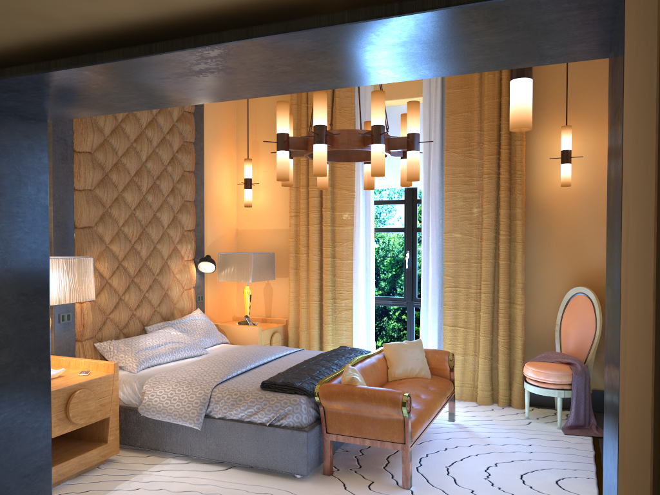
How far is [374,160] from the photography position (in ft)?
11.8

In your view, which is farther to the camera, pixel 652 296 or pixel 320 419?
pixel 320 419

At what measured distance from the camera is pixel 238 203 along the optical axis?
662 centimetres

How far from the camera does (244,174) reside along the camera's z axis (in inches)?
248

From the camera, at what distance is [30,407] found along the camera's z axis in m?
2.69

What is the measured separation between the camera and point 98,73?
6.49 ft

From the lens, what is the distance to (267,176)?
6460 millimetres

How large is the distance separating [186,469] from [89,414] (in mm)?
728

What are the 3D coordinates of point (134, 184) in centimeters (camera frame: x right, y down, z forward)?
(-170, -66, 496)

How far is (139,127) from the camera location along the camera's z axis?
5.00m

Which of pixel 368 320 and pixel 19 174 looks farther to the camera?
pixel 368 320

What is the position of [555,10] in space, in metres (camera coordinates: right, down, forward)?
(0.57, -0.63, 1.45)

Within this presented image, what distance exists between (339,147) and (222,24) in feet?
6.64

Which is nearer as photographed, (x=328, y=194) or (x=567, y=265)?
(x=567, y=265)

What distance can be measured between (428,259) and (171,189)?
2.59 m

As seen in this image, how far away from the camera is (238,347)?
199 inches

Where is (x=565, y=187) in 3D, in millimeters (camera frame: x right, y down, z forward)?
(2168, -665, 5259)

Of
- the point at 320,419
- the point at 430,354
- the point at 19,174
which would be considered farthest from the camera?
the point at 430,354

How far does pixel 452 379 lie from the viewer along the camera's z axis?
485cm

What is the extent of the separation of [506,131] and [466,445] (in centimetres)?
281

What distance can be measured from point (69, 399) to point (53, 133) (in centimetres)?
196

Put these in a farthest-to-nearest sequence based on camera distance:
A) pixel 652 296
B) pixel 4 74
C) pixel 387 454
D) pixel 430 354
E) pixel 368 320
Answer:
pixel 368 320, pixel 430 354, pixel 387 454, pixel 4 74, pixel 652 296

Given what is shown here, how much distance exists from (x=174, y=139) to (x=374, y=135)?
2.58m
